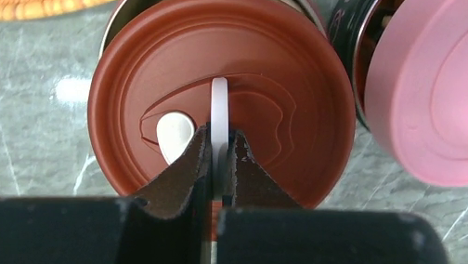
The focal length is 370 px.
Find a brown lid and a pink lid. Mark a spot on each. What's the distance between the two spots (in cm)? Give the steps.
Brown lid: at (291, 99), depth ≈ 15.2 cm
Pink lid: at (451, 43), depth ≈ 15.5 cm
Offset across the image ≈ 7.4 cm
Depth offset = 15.5 - 15.2 = 0.3 cm
Distance = √(offset across the image² + depth offset²) = √(7.4² + 0.3²) = 7.4 cm
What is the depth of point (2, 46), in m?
0.243
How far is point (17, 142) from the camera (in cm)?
26.3
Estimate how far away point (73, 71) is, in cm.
24.9
